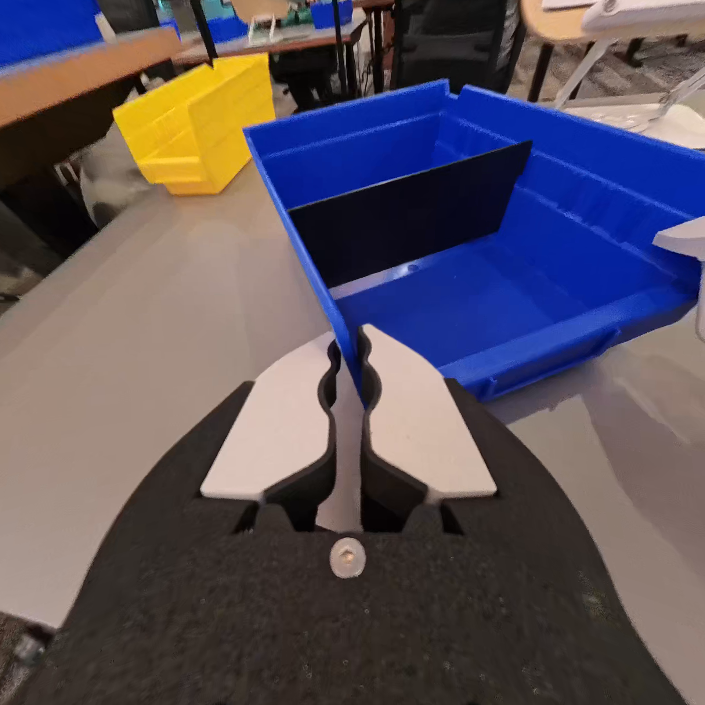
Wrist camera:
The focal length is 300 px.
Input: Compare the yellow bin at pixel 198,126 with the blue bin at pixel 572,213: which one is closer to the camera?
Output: the blue bin
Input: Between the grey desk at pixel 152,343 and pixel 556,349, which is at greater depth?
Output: The grey desk at pixel 152,343 is further away.
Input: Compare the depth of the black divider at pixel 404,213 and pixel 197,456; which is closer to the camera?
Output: That's pixel 197,456.
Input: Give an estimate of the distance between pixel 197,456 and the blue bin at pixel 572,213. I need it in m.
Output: Straight line: 0.276 m.
